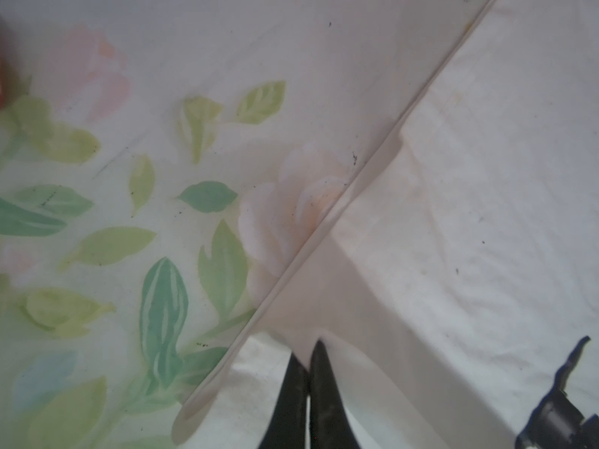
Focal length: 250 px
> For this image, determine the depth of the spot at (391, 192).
5.7 in
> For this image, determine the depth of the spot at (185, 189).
5.2 in
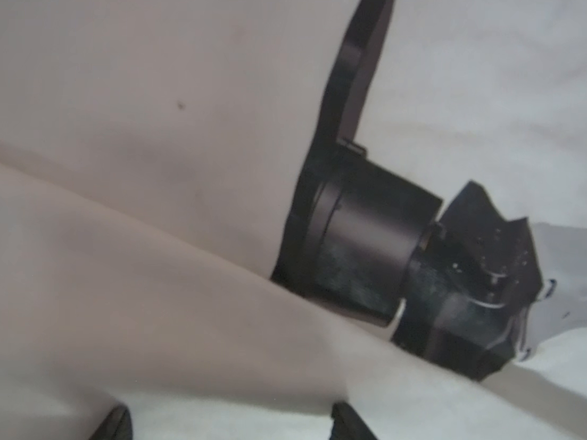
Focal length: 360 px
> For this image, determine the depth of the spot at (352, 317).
4.3 in
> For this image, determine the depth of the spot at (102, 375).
3.3 in
